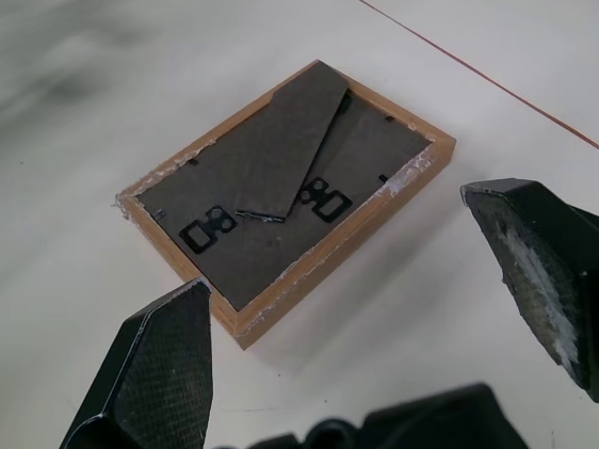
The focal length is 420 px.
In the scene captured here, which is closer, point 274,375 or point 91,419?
point 91,419

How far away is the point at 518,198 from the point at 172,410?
0.240 ft

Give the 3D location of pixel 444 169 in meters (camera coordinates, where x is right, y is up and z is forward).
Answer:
(0.085, 0.032, 0.245)

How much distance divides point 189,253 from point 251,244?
1.18 inches

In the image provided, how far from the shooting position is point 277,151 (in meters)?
0.229

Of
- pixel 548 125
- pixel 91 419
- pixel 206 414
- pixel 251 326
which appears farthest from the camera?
pixel 548 125

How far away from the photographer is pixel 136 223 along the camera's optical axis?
0.709 ft

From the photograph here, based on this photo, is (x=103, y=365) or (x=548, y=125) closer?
(x=103, y=365)

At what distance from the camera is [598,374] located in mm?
66

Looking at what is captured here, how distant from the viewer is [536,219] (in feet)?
0.231

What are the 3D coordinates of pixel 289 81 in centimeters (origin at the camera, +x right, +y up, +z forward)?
(-0.6, 8.9, 26.2)

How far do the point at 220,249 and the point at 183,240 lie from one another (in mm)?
19

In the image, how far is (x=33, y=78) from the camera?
0.324 metres

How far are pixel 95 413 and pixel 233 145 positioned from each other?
189 millimetres

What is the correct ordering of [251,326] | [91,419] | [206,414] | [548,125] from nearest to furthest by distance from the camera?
1. [91,419]
2. [206,414]
3. [251,326]
4. [548,125]

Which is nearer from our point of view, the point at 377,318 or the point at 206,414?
the point at 206,414

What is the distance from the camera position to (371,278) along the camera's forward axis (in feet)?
0.704

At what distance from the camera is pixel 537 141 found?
249 millimetres

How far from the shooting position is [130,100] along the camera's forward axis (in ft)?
0.991

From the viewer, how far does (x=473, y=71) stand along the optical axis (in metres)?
0.284

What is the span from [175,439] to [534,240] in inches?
2.79

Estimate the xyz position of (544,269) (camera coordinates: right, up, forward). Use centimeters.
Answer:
(4.1, -0.7, 7.0)

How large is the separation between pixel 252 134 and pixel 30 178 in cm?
15.3
